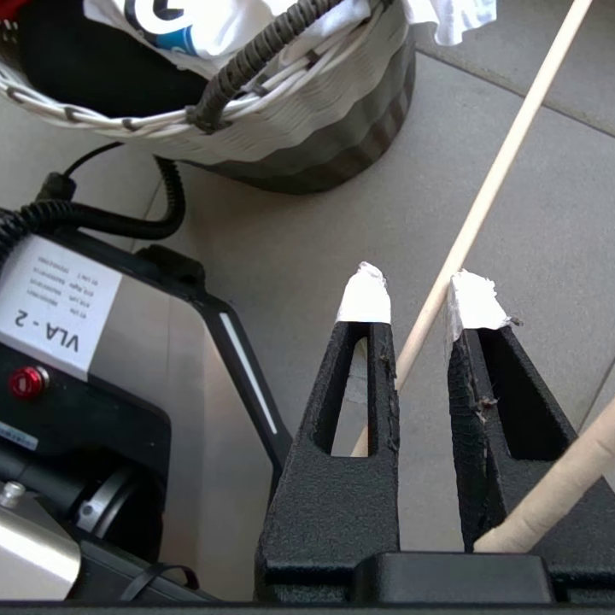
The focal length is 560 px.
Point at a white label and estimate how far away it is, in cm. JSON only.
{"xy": [53, 307], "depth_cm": 46.0}
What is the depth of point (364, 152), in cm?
59.9
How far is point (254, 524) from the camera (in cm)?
46.6
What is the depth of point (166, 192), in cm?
70.5
